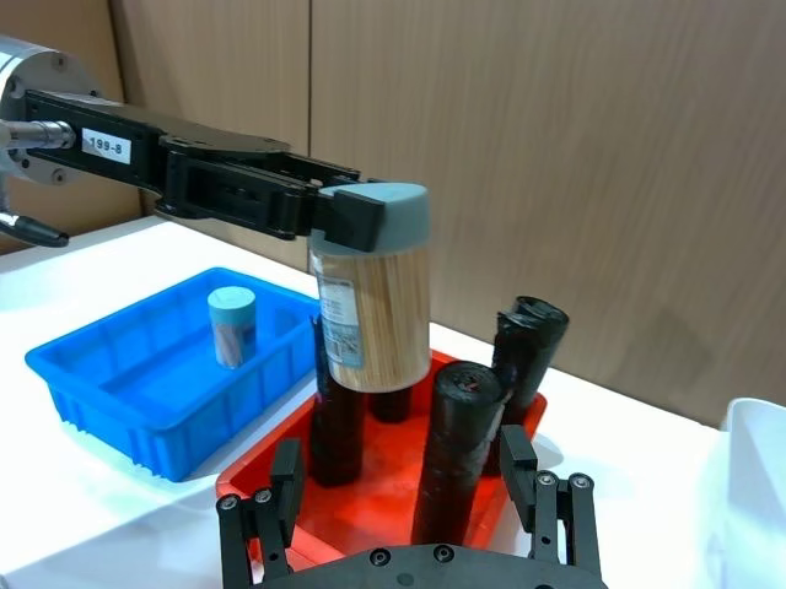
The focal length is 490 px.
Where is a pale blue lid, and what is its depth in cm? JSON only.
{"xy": [233, 307], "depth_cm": 50.8}
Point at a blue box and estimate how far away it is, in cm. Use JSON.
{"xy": [138, 379], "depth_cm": 51.6}
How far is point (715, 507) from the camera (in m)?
0.323
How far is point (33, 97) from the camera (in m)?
0.187
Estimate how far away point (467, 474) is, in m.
0.313
